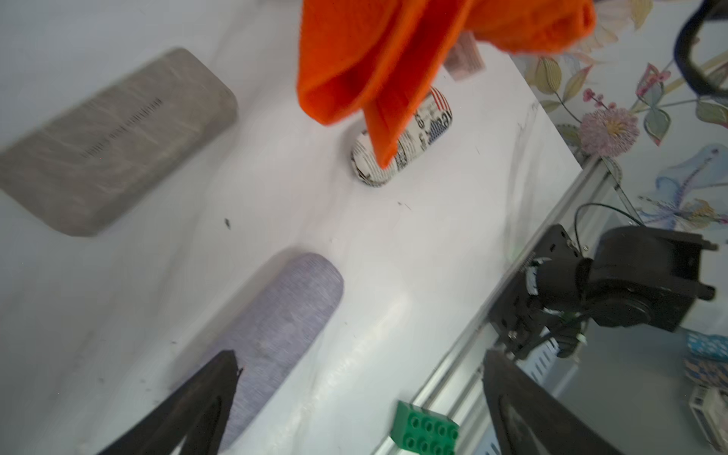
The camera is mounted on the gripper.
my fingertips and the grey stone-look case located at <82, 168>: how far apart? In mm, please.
About 238 millimetres.
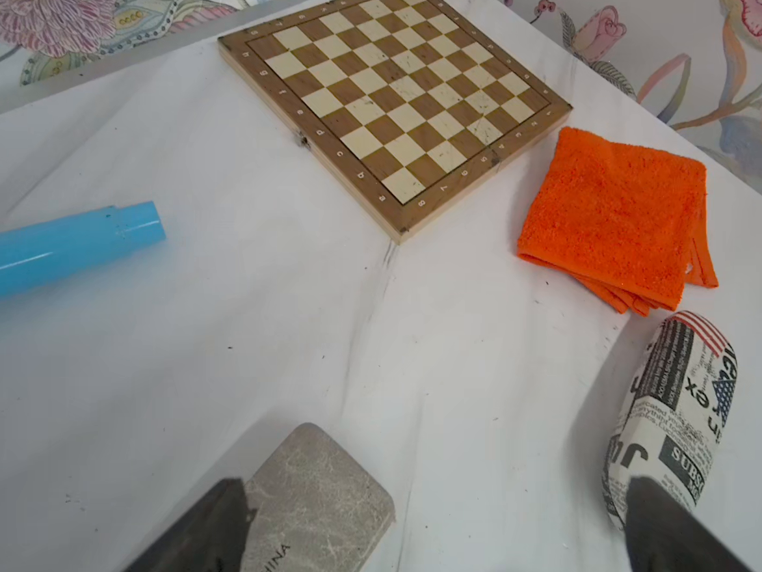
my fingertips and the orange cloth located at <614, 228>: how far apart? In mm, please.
About 300 millimetres.
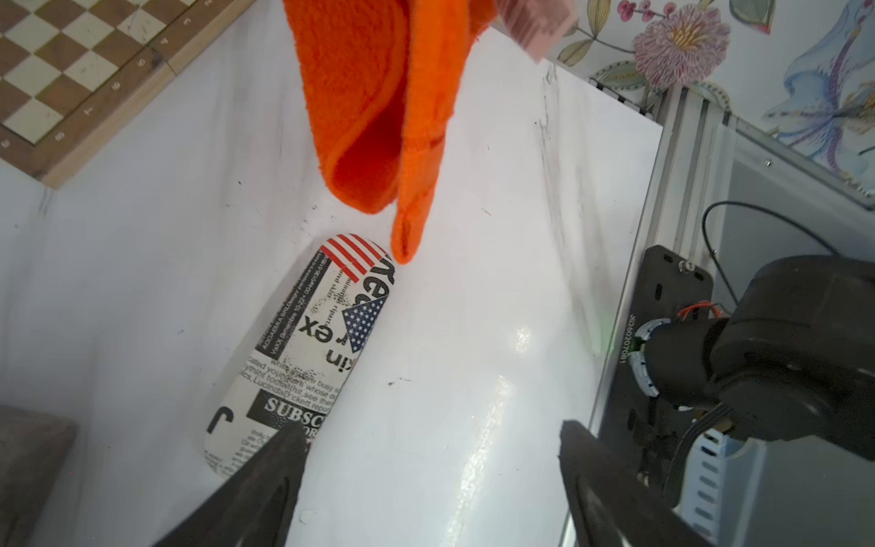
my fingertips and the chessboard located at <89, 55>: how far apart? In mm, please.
About 360 millimetres.
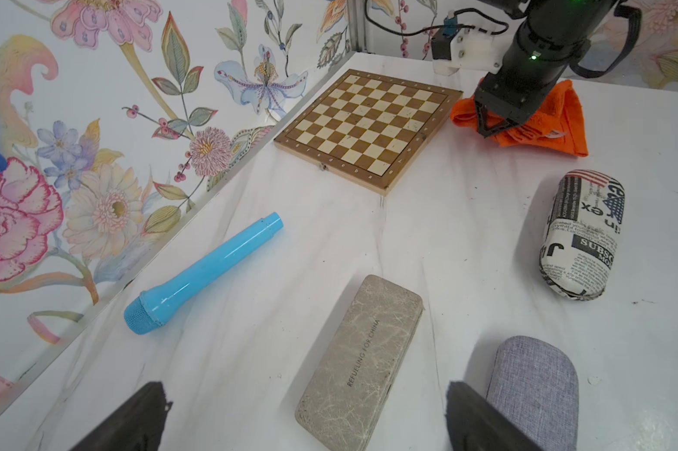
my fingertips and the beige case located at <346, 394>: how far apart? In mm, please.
About 199 millimetres.
